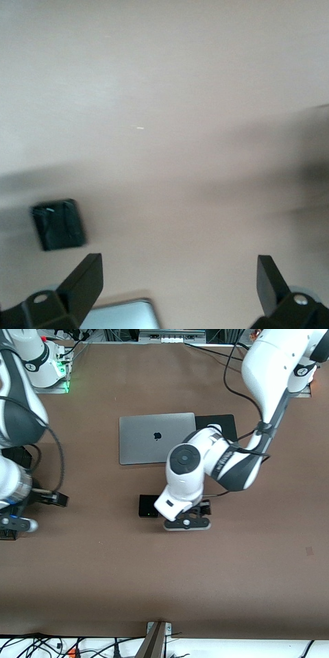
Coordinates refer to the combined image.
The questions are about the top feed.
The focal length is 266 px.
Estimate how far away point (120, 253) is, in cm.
45.2
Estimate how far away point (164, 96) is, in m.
0.390
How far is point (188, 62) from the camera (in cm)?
37.8
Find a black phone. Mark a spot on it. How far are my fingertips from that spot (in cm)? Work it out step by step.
Where the fingertips would meet: at (182, 262), depth ≈ 16.4 cm
Black phone: at (59, 223), depth ≈ 43.4 cm
Forward = object depth − fingertip depth = 43.4 − 16.4 = 27.0 cm
Right of the fingertips ≈ -22.0 cm
Down from the fingertips ≈ 3.6 cm
Straight-line distance = √(forward² + right² + down²) = √(27.0² + (-22.0)² + 3.6²) = 35.0 cm
